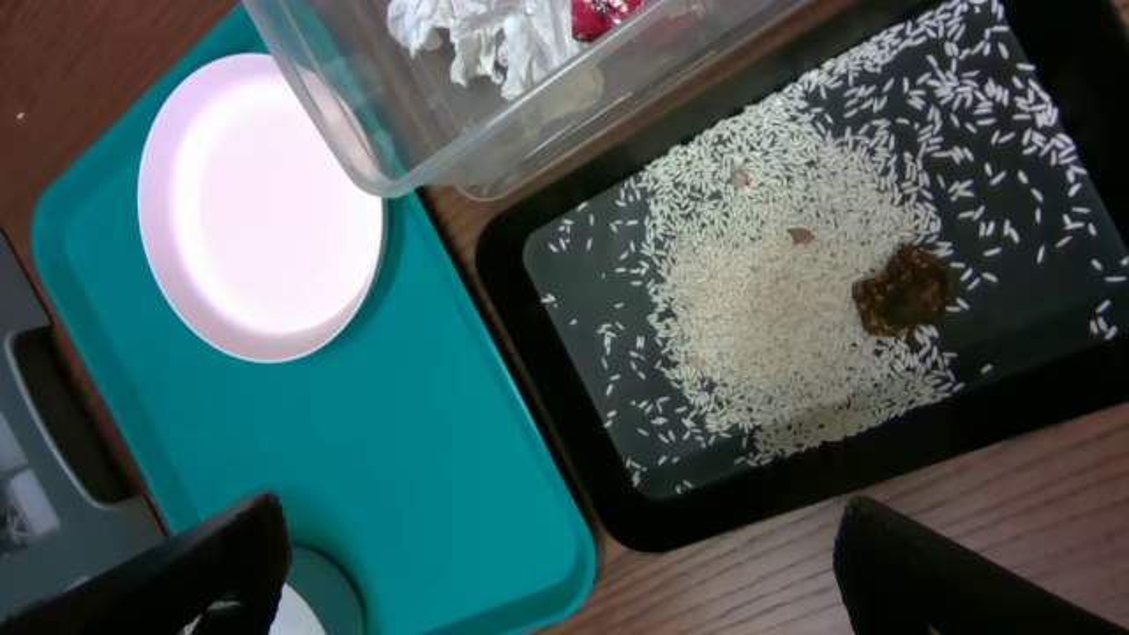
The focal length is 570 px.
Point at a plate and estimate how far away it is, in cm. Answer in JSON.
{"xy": [260, 221], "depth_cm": 36.7}
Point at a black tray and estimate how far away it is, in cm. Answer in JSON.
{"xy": [1076, 385], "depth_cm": 25.0}
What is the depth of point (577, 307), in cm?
31.6
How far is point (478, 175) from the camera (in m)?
0.276
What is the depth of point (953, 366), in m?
0.264
